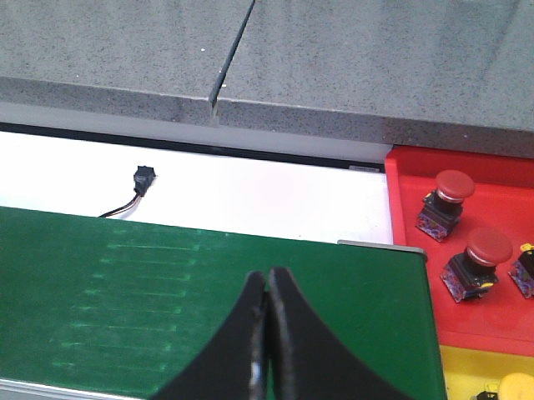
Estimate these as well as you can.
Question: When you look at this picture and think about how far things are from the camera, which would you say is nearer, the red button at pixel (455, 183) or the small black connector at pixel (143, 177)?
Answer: the red button

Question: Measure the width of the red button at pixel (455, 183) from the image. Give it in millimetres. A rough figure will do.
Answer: approximately 35 mm

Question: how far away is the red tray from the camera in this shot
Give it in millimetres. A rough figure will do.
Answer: approximately 384 mm

